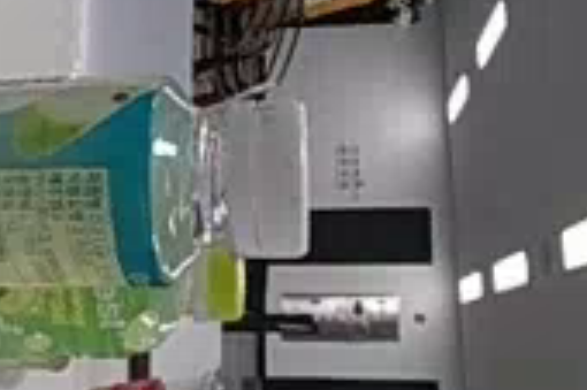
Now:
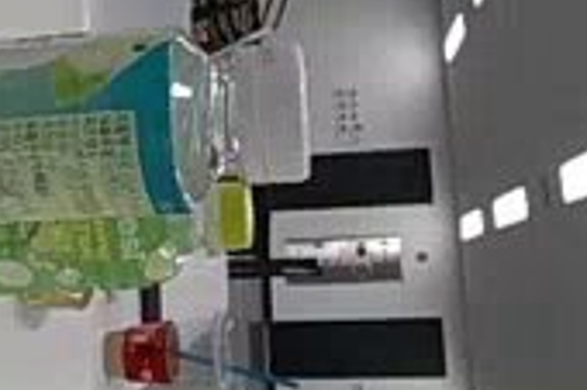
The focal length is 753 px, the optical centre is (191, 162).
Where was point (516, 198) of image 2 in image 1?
[516, 262]
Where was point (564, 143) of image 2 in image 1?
[566, 210]
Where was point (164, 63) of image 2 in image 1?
[146, 117]
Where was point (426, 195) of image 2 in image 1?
[426, 254]
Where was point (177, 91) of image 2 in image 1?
[160, 148]
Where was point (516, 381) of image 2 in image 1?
out of view
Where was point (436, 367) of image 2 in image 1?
out of view
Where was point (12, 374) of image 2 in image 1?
out of view
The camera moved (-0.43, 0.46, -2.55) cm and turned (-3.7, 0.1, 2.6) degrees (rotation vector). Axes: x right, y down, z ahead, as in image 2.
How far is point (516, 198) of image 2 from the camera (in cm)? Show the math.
Match in image 1: (516, 262)
Lens distortion: small
With the camera's turn undone = (516, 262) rotated by (3.7, -0.1, -2.6) degrees = (516, 198)
Shift in x = 516 - 516 = 0 px, too small to triangulate
Depth ≈ 658.7 cm
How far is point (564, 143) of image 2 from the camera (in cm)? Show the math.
Match in image 1: (566, 210)
Lens distortion: small
With the camera's turn undone = (566, 210) rotated by (3.7, -0.1, -2.6) degrees = (565, 144)
Shift in x = 565 - 564 = 1 px, too small to triangulate
Depth ≈ 535.2 cm
